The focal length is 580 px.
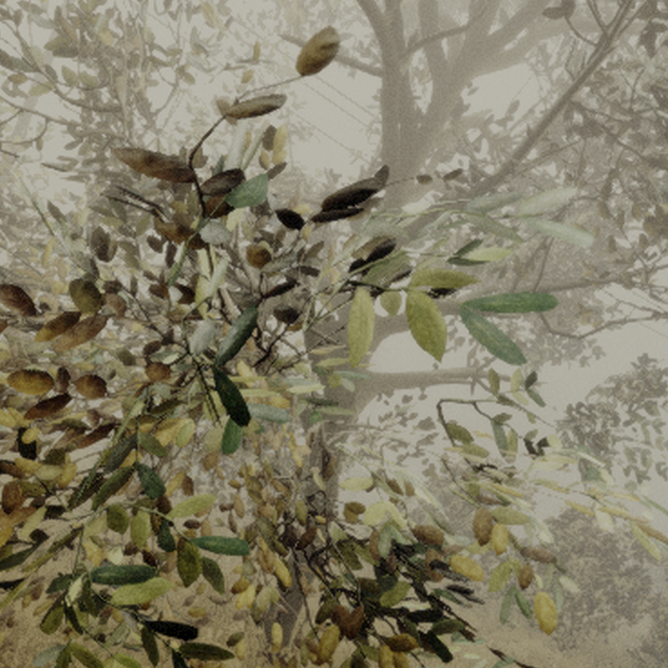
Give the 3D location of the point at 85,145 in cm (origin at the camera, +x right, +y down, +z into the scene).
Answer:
(-251, -188, 595)

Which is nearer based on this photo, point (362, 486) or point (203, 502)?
point (203, 502)

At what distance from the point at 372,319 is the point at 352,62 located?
6.02 metres

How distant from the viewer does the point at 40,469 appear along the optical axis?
5.75 feet

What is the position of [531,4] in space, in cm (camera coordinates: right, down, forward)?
(235, -390, 716)

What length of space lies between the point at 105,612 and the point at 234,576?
22.0 feet

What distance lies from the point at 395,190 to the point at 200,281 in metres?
6.29

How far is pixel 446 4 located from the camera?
12047 millimetres

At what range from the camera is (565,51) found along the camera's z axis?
9207 millimetres

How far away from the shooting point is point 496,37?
7.40m

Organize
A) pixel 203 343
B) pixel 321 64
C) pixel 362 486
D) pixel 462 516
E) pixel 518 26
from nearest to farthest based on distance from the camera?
pixel 321 64, pixel 203 343, pixel 362 486, pixel 518 26, pixel 462 516

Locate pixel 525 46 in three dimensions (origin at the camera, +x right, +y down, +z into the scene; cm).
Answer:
(258, -384, 804)

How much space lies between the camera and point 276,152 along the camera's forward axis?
2.90m

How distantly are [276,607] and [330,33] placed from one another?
9.40 ft

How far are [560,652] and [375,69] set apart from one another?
10.2 meters

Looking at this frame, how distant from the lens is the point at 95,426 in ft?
6.12

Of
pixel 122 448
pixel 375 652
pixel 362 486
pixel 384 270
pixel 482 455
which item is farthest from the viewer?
pixel 482 455

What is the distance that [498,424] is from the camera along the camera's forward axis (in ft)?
10.9

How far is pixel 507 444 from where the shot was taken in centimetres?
335

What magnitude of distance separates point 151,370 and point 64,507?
76cm

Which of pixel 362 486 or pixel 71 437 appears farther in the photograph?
pixel 362 486

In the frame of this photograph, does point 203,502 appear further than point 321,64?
Yes
